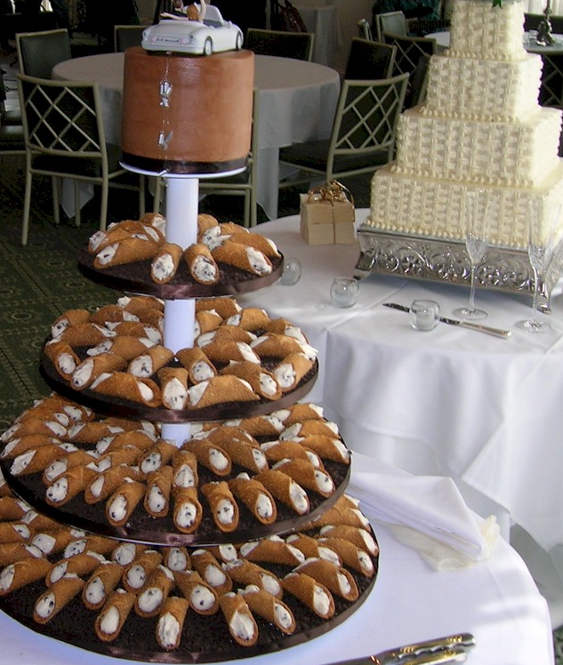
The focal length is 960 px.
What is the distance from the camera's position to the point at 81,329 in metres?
1.47

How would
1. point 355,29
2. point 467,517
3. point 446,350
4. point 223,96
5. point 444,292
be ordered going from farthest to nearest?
point 355,29, point 444,292, point 446,350, point 467,517, point 223,96

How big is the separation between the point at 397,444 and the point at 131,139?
128 cm

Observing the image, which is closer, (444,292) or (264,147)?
(444,292)

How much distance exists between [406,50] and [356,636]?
5931mm

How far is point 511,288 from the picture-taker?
8.00 feet

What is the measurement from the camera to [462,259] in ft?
8.17

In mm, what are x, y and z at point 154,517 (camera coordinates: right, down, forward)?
(-168, 244, 1254)

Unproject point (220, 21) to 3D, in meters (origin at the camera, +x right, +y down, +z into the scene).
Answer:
(-0.08, -0.42, 1.29)

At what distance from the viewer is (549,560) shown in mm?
2493

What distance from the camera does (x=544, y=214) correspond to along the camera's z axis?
2371 millimetres

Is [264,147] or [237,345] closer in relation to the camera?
[237,345]

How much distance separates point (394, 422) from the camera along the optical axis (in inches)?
89.4

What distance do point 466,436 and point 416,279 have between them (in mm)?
527

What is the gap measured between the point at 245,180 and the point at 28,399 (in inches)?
82.0

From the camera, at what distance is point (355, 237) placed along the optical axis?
2.97 metres

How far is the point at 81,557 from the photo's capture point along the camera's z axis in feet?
4.44

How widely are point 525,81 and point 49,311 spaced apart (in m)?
2.66

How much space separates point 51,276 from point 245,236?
11.9 feet

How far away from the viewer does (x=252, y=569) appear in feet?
4.49

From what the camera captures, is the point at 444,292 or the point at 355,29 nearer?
the point at 444,292

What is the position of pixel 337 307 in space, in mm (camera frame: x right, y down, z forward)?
(142, -64, 2429)

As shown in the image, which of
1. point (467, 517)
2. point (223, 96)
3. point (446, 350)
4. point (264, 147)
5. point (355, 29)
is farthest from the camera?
point (355, 29)
